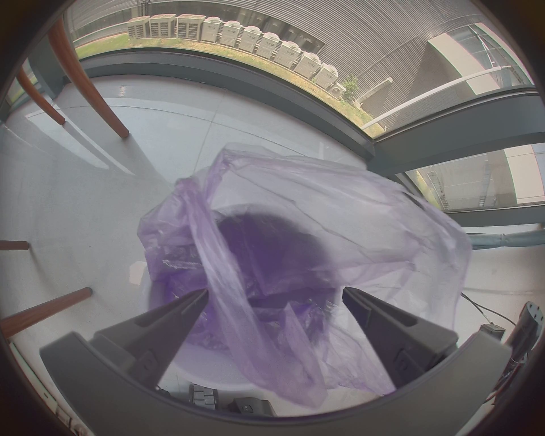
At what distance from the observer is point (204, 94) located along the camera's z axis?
321 millimetres

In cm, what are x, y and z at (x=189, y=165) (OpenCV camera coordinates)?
(-19.7, -12.5, 31.1)

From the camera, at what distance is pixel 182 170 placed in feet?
0.997

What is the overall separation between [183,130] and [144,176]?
5.79 inches

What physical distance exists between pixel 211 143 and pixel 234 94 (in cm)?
18.9

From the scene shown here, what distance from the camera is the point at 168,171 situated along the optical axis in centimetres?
29.1

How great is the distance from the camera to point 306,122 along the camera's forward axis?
450mm

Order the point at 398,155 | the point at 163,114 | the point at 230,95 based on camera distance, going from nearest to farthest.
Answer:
1. the point at 163,114
2. the point at 230,95
3. the point at 398,155

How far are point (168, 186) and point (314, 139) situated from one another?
18.21 inches

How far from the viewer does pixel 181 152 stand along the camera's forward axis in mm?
303

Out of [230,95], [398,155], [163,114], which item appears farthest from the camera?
[398,155]

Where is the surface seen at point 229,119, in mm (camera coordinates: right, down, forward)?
(-118, -273, 350)

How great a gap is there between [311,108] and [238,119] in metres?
0.243

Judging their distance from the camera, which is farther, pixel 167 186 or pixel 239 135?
pixel 239 135

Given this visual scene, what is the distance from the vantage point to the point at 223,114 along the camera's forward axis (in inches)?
13.53

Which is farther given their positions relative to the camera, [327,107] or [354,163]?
[354,163]

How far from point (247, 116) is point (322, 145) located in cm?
27.3

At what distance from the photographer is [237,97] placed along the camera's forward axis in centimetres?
35.9

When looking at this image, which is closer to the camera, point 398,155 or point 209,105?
point 209,105

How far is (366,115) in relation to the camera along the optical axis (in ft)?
1.484

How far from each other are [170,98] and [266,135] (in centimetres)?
29.9

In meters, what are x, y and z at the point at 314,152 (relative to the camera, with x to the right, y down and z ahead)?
(0.141, -0.220, 0.457)

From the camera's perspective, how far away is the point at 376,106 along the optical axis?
1.304 feet
